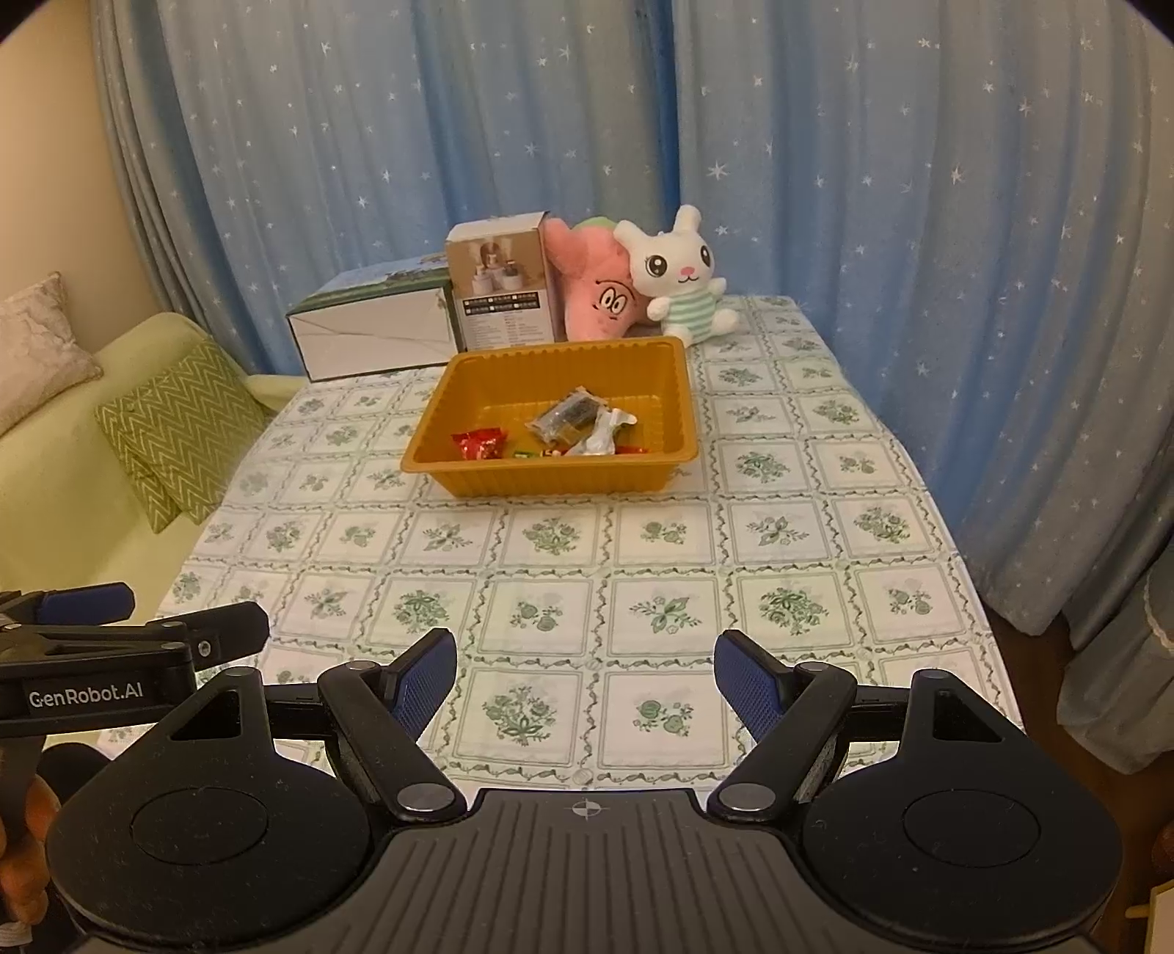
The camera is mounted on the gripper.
Query: Q: distance between the green cushion at (181, 432) and the orange tray at (642, 376)? [centimeters]
Result: about 116.7 cm
Query: Across, is the orange tray bigger than 40 cm? Write 1 for yes and 0 for no.
Result: 0
